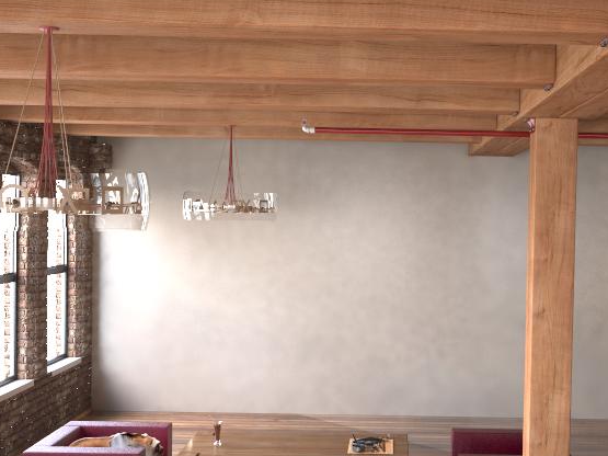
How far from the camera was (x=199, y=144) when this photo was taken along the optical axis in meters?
11.6

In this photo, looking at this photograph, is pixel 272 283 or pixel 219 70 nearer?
pixel 219 70

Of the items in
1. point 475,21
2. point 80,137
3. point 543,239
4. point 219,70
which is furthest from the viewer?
point 80,137

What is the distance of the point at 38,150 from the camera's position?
32.2 ft

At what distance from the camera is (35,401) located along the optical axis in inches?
392

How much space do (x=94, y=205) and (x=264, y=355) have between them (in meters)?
7.95

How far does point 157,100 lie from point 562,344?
328cm

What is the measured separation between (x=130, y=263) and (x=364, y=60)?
6.96 meters

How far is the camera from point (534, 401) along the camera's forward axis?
664 centimetres

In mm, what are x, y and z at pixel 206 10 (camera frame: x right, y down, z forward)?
(-374, -844, 3842)

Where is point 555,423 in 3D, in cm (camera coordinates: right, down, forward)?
(176, 137, 663)

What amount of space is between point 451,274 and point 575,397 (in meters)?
2.07

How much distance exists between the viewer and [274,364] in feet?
37.8

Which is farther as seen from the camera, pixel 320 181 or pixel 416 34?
pixel 320 181

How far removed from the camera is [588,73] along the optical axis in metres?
4.51

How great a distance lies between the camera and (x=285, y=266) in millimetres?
11497

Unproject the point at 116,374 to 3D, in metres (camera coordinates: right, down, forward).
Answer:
(-2.19, 1.73, 11.69)

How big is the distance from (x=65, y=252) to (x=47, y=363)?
1.30m

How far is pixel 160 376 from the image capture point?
11.6 meters

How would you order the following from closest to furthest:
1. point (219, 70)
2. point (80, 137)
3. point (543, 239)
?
point (219, 70), point (543, 239), point (80, 137)

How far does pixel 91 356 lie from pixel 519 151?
5529 mm

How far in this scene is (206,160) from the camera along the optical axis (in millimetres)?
11559
